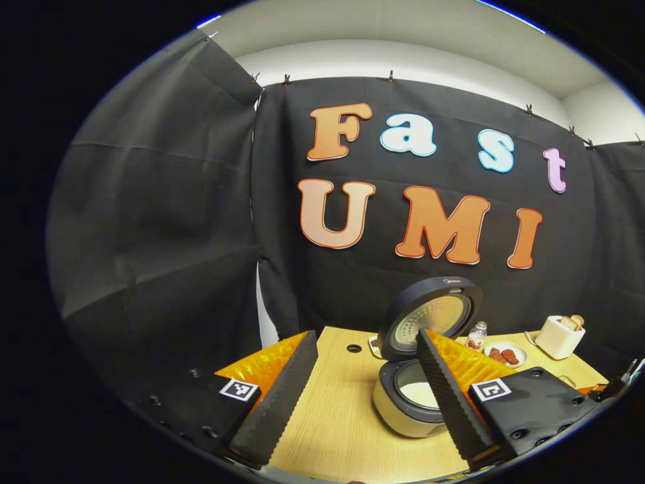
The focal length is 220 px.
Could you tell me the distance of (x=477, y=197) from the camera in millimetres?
688

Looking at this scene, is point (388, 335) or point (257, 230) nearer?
point (388, 335)

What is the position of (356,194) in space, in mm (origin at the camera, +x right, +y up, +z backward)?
(131, 215, -830)

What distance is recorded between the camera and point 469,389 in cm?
5.4

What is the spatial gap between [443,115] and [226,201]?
1.015 m

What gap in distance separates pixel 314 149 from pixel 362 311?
33.26 inches

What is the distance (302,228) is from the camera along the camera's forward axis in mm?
940

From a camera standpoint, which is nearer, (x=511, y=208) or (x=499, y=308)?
(x=511, y=208)

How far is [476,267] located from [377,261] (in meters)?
0.433

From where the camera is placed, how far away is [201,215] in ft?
2.210

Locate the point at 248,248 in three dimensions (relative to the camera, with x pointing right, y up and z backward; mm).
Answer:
(-344, -32, -949)

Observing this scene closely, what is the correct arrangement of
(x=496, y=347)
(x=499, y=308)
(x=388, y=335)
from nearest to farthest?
(x=388, y=335) < (x=496, y=347) < (x=499, y=308)

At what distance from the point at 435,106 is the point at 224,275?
1.219 metres

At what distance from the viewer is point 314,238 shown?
928mm

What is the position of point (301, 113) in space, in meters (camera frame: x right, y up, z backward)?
(-0.132, 0.680, -0.849)

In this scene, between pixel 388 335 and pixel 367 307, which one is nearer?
pixel 388 335

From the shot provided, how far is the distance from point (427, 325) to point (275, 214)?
0.813 meters

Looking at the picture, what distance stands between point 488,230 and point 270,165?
102.7cm

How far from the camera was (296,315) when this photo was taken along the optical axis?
1128 mm

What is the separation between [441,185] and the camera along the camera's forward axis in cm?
73.4

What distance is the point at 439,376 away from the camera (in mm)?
79

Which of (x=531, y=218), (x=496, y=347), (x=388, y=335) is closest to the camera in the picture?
(x=388, y=335)

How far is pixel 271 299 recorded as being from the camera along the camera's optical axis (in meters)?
1.045
